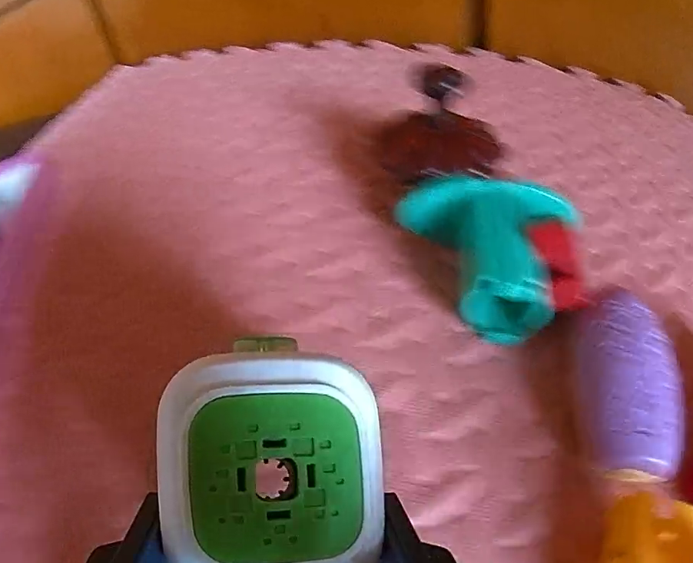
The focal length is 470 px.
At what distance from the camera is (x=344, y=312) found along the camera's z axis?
18.9cm

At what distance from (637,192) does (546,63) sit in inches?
7.85

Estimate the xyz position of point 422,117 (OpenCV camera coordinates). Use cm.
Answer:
(3.9, -8.2, 22.3)

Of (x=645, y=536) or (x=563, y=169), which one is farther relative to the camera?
(x=563, y=169)

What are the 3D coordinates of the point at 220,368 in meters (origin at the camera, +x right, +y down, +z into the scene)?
(-0.026, 0.018, 0.094)

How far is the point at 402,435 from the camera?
0.152 m

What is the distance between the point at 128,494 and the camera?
0.455 ft

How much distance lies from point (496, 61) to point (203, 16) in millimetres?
279

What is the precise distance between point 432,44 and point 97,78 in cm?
38.2

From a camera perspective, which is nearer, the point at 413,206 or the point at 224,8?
the point at 413,206

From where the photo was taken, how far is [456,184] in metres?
0.186

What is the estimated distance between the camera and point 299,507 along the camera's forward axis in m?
0.088

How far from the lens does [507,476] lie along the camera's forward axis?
140 mm

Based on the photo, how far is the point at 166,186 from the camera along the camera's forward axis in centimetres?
26.5

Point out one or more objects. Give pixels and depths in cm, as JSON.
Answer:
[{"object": "mat", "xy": [204, 225], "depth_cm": 23.4}]

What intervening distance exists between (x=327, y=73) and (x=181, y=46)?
197 mm

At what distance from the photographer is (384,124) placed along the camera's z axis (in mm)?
291
